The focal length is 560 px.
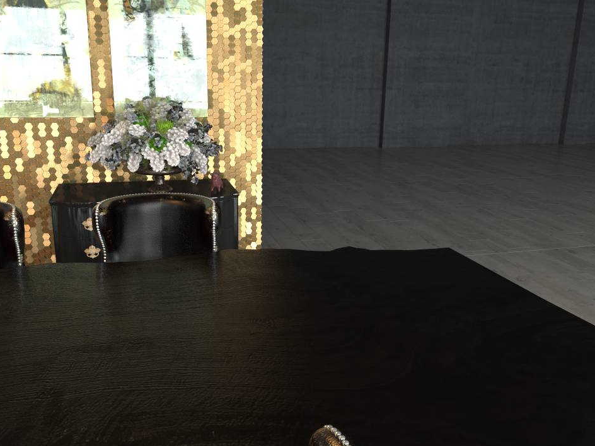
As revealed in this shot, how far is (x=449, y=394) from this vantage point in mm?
1253

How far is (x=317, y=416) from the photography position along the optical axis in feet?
3.81

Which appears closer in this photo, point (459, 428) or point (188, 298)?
point (459, 428)

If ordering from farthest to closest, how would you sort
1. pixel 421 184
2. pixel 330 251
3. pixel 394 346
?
pixel 421 184
pixel 330 251
pixel 394 346

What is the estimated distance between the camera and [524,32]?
41.5 ft

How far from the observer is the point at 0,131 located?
4100mm

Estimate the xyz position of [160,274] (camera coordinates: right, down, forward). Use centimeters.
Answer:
(-47, 18, 192)

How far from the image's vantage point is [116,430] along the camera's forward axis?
1099 millimetres

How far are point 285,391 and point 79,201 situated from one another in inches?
115

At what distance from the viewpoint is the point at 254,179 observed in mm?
4742

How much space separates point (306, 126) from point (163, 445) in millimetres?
11012

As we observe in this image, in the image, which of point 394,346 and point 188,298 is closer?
point 394,346

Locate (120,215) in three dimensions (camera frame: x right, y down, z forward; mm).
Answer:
(-715, -29, 2248)

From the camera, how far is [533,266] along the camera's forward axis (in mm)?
4894

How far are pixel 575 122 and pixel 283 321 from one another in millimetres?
13925

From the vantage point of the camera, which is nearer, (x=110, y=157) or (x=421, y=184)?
(x=110, y=157)

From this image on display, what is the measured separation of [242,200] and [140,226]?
2.46 metres

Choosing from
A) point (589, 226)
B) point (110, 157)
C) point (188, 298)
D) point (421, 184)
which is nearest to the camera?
point (188, 298)

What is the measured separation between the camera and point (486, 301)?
1.77 metres

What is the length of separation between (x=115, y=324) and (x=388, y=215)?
17.1 ft

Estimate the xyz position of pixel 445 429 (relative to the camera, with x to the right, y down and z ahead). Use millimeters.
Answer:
(298, 416, 1129)

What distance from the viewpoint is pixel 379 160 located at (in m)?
10.5

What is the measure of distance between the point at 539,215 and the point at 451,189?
61.6 inches
